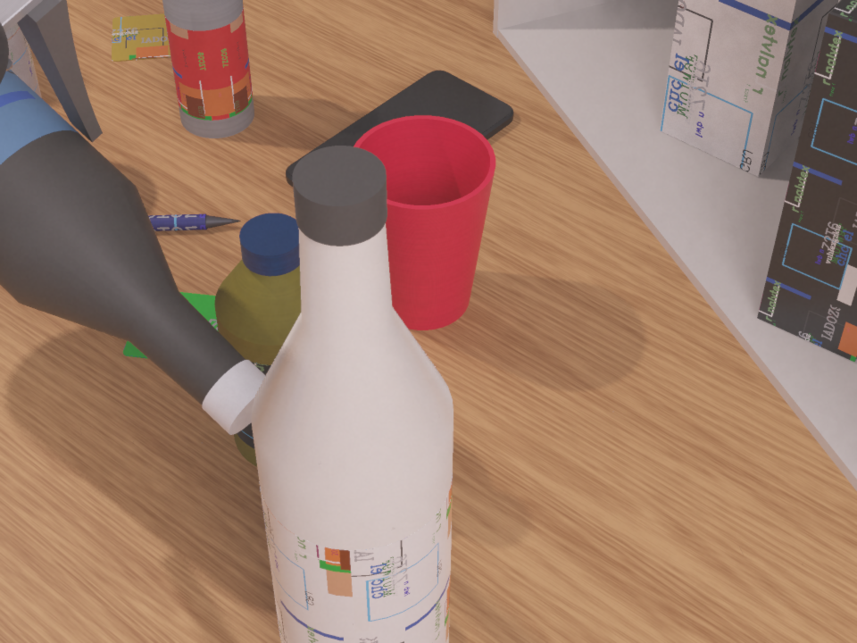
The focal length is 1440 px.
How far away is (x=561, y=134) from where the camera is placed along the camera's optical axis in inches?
37.60

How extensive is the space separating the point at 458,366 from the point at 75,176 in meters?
0.26

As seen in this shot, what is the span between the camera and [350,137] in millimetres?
939

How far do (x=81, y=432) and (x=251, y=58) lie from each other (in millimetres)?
347

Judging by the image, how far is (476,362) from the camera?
0.81 metres

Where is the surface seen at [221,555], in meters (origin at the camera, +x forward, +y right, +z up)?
(0.721, -0.103, -0.117)

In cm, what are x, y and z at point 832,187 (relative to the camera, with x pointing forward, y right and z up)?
(73.8, 20.7, 6.9)

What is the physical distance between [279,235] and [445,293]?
0.507ft

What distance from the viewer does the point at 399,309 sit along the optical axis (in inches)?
32.24

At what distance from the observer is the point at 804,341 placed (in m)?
0.81

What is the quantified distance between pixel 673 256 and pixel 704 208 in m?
0.04

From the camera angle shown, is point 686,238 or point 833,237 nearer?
point 833,237

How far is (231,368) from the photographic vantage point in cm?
63.8

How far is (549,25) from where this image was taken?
103.0 cm

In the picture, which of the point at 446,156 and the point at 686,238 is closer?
the point at 446,156

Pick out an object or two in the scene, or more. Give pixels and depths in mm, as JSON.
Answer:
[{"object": "bottle", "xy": [103, 256], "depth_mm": 638}]

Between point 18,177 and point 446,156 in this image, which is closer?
point 18,177

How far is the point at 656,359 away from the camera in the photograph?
81.4 centimetres
